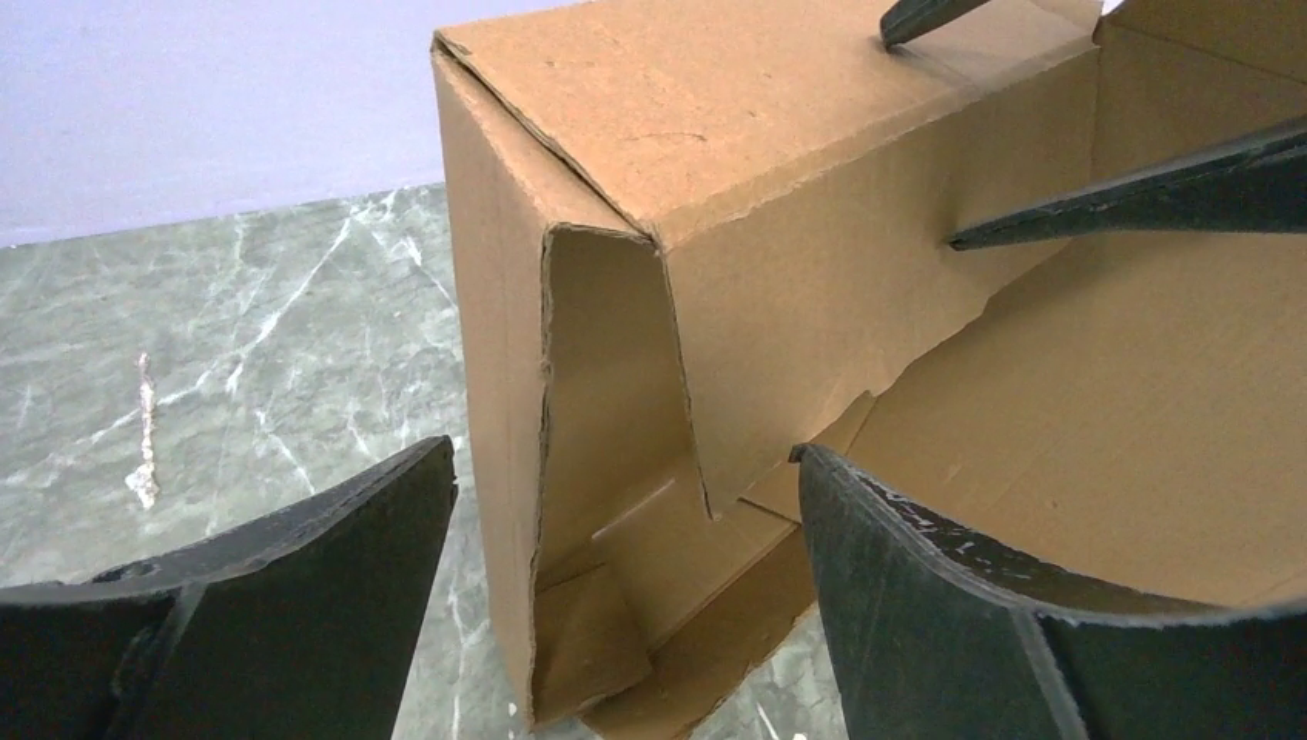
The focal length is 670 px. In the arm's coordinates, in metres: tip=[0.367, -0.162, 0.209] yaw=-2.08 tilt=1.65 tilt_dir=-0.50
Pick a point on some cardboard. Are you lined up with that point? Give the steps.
Cardboard: at (719, 168)
Where the gripper would land if lowered vertically: (624, 452)
Error right in the image: about 0.008 m
Error up in the image: about 0.016 m
Image right, in the arm's axes = (cos(yaw), sin(yaw)) = (cos(-2.08), sin(-2.08)) = (-0.487, -0.873)
Image up, in the arm's axes = (-sin(yaw), cos(yaw)) = (0.873, -0.487)
Move = error right * image right + error up * image up = 0.008 * (-0.487, -0.873) + 0.016 * (0.873, -0.487) = (0.010, -0.015) m
Goal = tip + move = (0.367, -0.162) + (0.010, -0.015) = (0.377, -0.177) m
Distance to move = sqrt(0.010^2 + (-0.015)^2) = 0.018 m
Lined up (within 0.02 m)? 0.018 < 0.02, so yes
